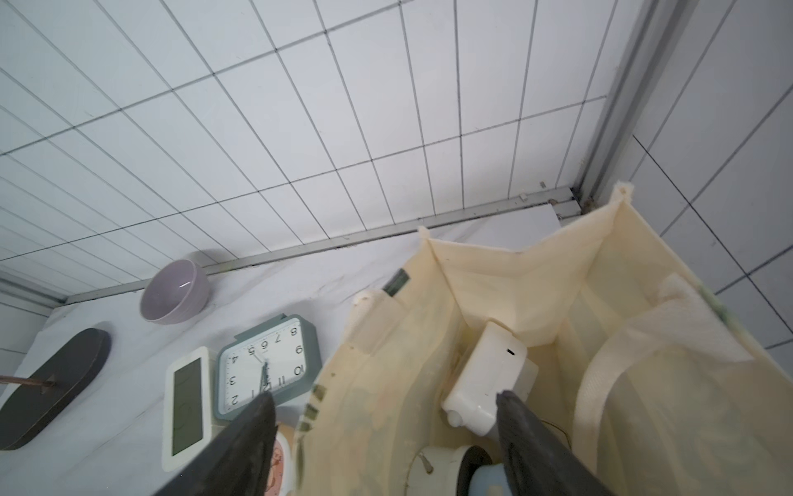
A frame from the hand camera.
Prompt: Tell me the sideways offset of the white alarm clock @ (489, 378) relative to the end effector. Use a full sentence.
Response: To line the gripper up with the white alarm clock @ (489, 378), it needs to move 8.5cm right.

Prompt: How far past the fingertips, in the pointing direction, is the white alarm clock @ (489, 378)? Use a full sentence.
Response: Along the gripper's pointing direction, the white alarm clock @ (489, 378) lies ahead of the fingertips by 10.0cm.

